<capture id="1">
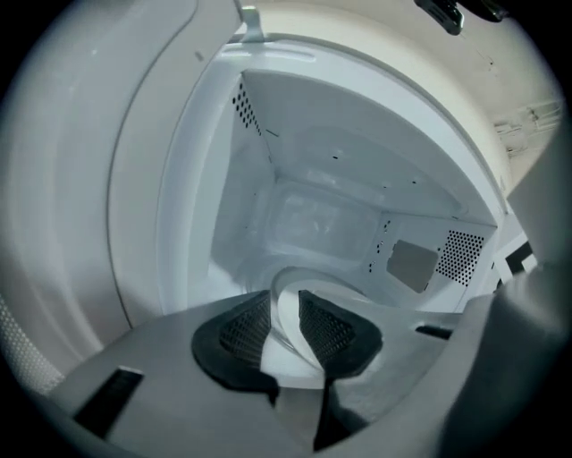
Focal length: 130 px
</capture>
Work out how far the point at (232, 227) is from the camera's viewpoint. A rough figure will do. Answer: Roughly 7 inches.
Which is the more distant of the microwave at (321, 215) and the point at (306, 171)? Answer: The microwave at (321, 215).
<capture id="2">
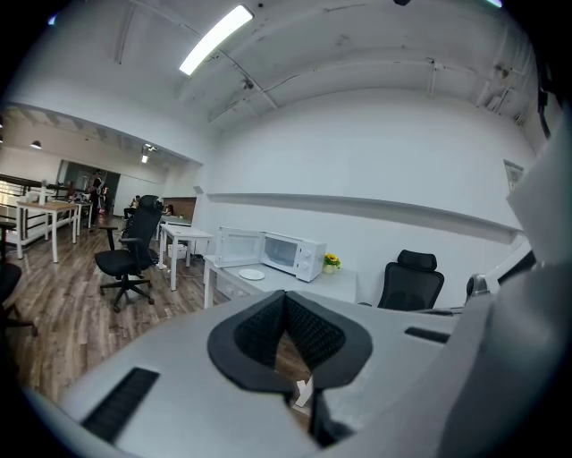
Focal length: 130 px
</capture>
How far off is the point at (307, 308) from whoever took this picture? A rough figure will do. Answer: Roughly 3 inches.
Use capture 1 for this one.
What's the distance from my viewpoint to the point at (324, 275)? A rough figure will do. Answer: Roughly 10 inches.
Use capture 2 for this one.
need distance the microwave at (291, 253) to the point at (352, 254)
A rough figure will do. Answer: Roughly 26 inches.
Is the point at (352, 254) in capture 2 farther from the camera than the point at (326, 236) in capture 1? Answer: Yes.
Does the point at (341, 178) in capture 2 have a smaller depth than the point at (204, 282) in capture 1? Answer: No.
